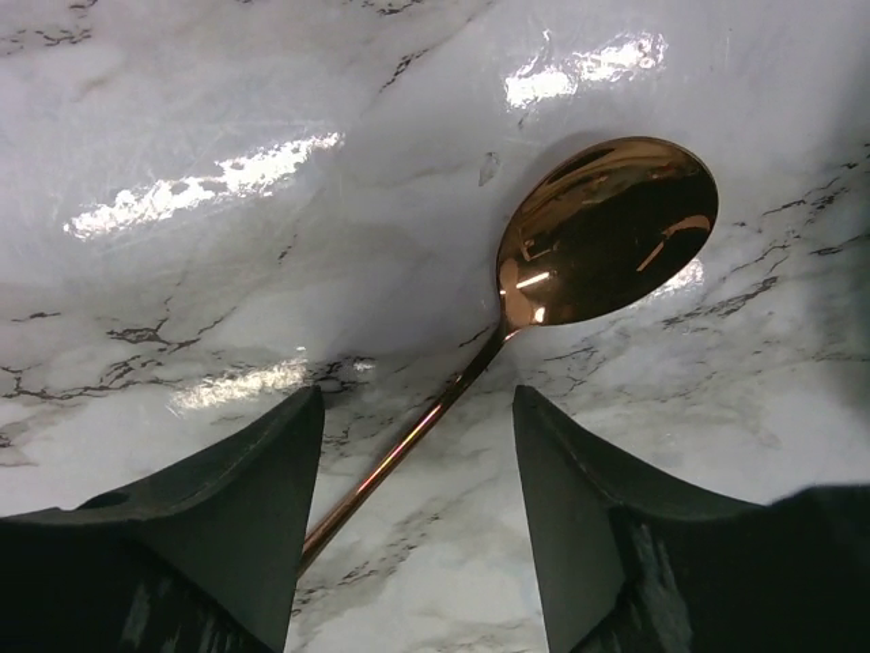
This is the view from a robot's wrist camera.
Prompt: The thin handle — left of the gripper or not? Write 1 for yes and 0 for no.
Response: 1

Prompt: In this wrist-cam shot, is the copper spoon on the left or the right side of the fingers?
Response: right

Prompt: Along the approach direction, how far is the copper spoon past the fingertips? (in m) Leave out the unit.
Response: 0.006

